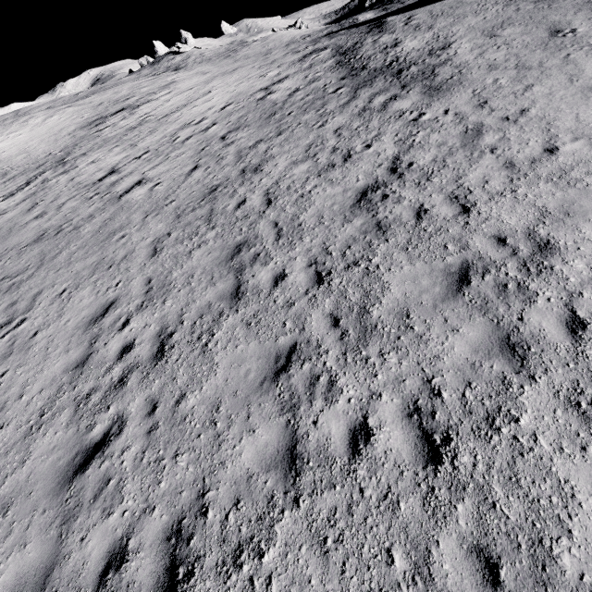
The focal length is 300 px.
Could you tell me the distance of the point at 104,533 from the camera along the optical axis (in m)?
4.71

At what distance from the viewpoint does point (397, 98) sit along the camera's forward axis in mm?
12641

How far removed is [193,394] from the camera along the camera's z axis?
5969mm

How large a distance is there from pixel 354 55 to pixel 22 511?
2447 centimetres

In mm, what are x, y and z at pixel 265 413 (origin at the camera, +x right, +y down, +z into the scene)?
(-541, 2121, 5324)

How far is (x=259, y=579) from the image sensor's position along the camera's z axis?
154 inches

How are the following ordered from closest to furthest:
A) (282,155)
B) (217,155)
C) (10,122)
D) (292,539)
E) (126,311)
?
1. (292,539)
2. (126,311)
3. (282,155)
4. (217,155)
5. (10,122)

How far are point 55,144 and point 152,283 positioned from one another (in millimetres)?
20609

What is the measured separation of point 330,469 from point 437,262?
480cm

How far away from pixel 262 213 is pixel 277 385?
5980 mm

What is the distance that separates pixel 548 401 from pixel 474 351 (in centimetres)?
116

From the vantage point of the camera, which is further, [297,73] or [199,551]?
[297,73]

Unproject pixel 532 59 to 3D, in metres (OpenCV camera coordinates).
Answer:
(9.43, -9.43, 11.80)

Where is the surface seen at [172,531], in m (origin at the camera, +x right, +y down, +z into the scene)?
(-1.87, 3.57, 4.49)

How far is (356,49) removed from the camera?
19.2m

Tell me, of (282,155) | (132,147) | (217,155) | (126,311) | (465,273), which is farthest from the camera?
(132,147)

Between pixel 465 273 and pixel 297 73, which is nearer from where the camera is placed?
pixel 465 273

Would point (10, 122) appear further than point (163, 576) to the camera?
Yes

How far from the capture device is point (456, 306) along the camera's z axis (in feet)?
19.1

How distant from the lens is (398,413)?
484 cm

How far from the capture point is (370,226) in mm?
7961

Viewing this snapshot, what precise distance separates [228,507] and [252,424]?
124cm

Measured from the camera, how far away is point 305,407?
5.24 metres
